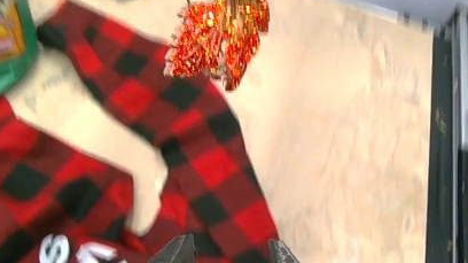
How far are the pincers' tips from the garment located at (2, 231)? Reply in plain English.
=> 28.9 cm away.
